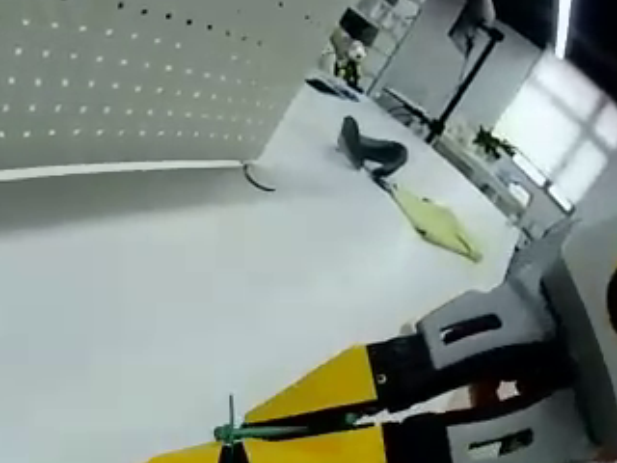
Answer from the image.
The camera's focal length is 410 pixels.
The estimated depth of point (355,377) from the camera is 132 mm.
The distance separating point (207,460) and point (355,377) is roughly 61 mm.
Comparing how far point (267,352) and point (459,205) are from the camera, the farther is point (459,205).
